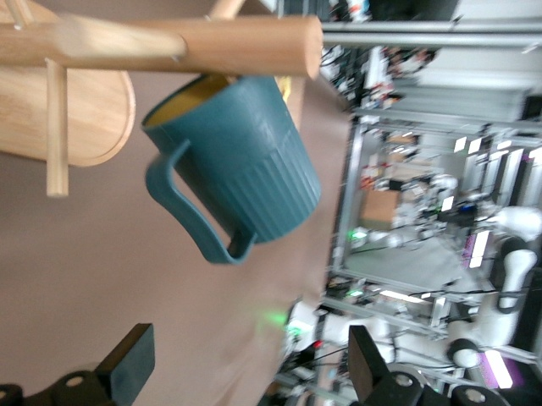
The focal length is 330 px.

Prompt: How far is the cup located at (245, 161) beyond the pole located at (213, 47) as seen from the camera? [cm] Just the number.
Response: 2.4

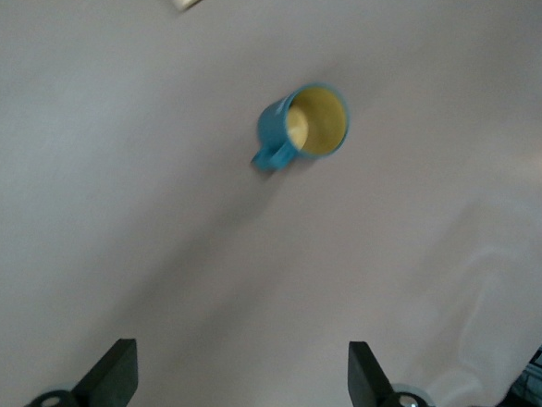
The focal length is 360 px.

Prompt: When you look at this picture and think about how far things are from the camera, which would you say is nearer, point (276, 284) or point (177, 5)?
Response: point (177, 5)

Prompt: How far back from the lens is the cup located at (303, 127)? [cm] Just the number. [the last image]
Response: 47.3

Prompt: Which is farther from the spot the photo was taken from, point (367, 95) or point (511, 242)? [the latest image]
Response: point (511, 242)

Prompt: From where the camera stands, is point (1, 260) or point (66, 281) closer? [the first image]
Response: point (1, 260)

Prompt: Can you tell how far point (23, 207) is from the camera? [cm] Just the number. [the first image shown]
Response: 31.6

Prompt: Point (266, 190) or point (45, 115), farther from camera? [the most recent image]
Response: point (266, 190)

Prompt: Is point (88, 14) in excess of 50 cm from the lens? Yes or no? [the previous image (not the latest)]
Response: no

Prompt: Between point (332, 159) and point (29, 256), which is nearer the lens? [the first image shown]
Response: point (29, 256)

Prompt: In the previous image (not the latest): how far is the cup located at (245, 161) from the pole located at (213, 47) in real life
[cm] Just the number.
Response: 5.4

